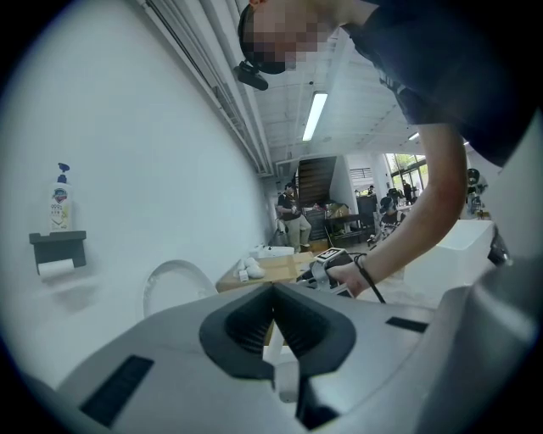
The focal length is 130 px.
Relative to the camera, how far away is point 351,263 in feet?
0.80

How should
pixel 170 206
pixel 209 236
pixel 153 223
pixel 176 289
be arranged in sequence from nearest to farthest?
1. pixel 176 289
2. pixel 153 223
3. pixel 170 206
4. pixel 209 236

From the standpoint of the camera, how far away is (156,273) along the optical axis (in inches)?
11.88

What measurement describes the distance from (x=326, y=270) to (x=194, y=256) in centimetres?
80.3

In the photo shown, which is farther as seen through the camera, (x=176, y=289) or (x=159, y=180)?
(x=159, y=180)

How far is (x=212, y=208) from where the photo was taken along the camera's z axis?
42.47 inches

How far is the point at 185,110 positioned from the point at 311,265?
1507 mm

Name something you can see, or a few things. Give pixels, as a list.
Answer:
- wall shelf (57, 242)

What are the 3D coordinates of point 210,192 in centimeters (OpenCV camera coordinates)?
(-55.7, -23.3, 110.1)

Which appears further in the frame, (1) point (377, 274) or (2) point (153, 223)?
(2) point (153, 223)

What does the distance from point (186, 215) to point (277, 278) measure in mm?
745

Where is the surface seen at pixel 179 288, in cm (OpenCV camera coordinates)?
(-33.5, 25.8, 37.2)

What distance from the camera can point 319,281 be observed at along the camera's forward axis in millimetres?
250

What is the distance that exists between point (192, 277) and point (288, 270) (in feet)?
2.14

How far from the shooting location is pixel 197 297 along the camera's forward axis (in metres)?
0.43

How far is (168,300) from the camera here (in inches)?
12.03

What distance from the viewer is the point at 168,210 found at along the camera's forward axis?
612 millimetres

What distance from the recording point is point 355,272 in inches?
8.99
